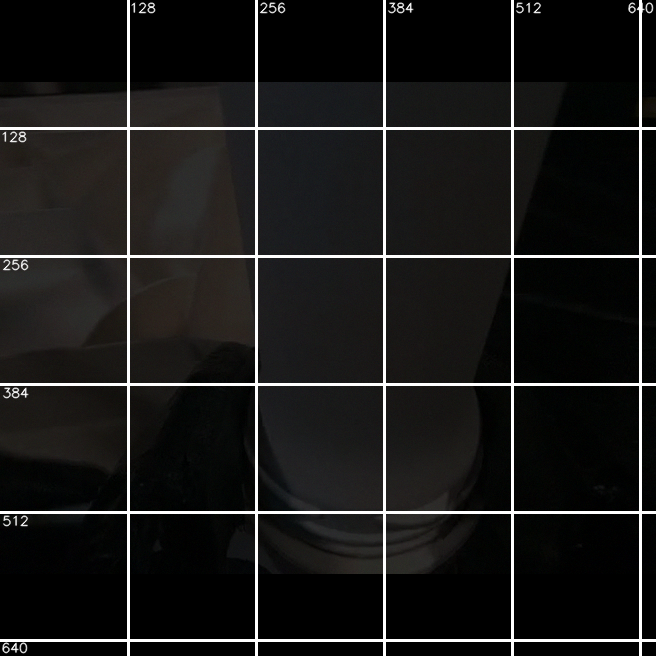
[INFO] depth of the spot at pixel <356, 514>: 0.074 metres
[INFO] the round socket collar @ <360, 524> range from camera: 0.074 metres
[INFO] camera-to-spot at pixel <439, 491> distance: 0.075 metres
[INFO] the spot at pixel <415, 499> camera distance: 0.074 metres
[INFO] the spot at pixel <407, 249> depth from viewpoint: 0.051 metres
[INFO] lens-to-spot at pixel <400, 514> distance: 0.074 metres
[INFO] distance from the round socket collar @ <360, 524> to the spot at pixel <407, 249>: 0.052 metres
